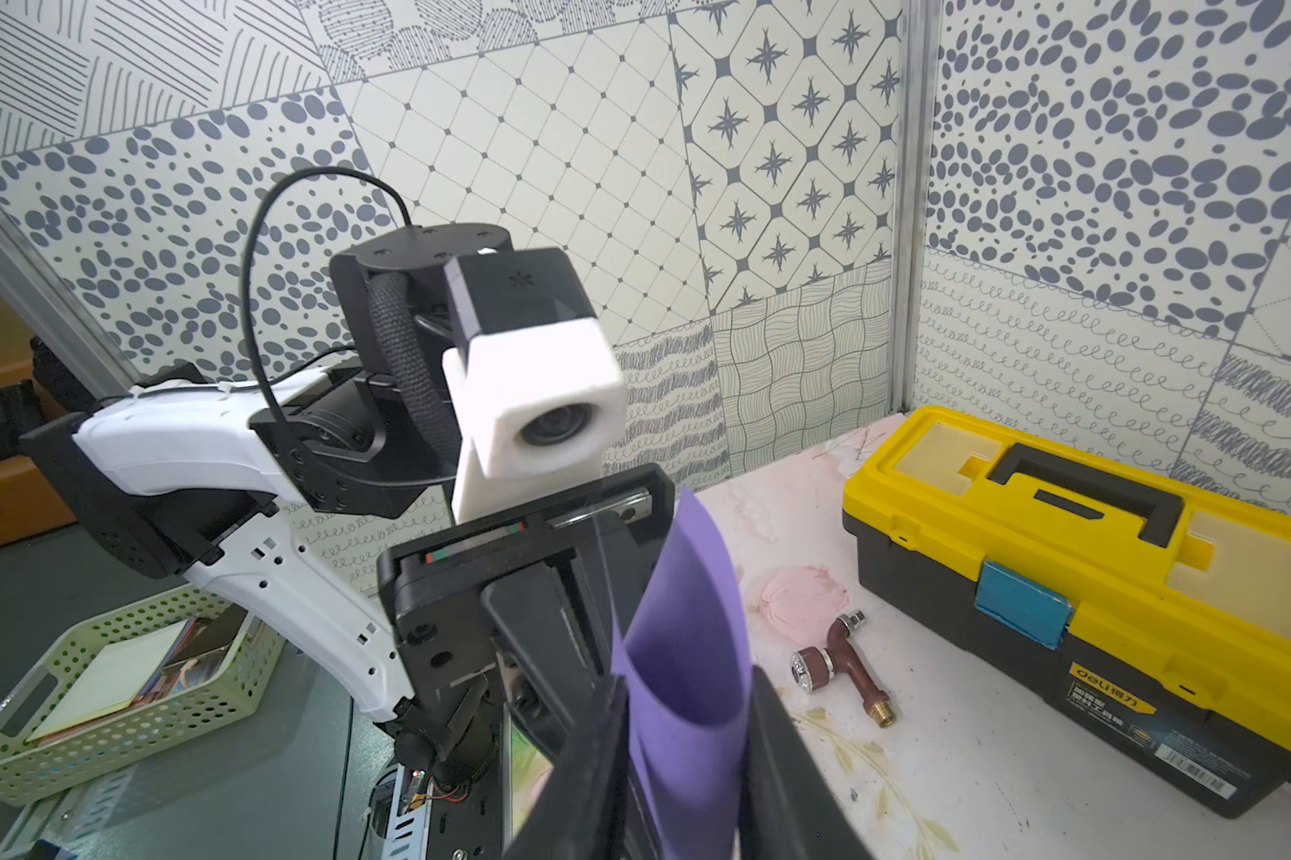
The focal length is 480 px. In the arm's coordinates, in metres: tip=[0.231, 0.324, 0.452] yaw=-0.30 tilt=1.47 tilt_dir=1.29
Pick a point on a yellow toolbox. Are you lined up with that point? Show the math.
Yellow toolbox: pixel (1177, 610)
Going straight down, the gripper lands at: (678, 694)
Gap right in the image ≈ 0.321 m
Gap up in the image ≈ 0.173 m
Image right, in the arm's axes = (cos(yaw), sin(yaw)) = (cos(-0.30), sin(-0.30)) = (0.955, -0.296)
Image up, in the arm's axes = (-sin(yaw), cos(yaw)) = (0.296, 0.955)
Move = gap right × image right + gap up × image up = 0.321 × (0.955, -0.296) + 0.173 × (0.296, 0.955) = (0.358, 0.070) m
Target = tip + move = (0.231, 0.324) + (0.358, 0.070) = (0.589, 0.394) m
Length of the move = √(0.358² + 0.070²) = 0.365 m
Lined up (within 0.02 m)? 0.365 ≥ 0.02, so no
